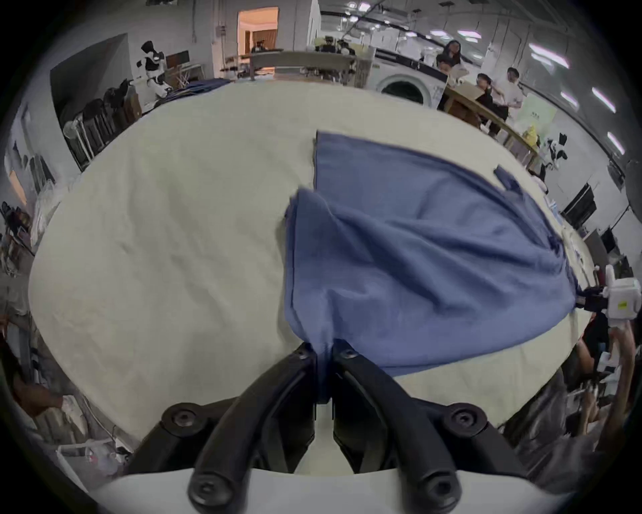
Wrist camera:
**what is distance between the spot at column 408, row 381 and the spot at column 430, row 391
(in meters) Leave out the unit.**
0.030

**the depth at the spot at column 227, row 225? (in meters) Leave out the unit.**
0.160

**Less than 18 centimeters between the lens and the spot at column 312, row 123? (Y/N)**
N

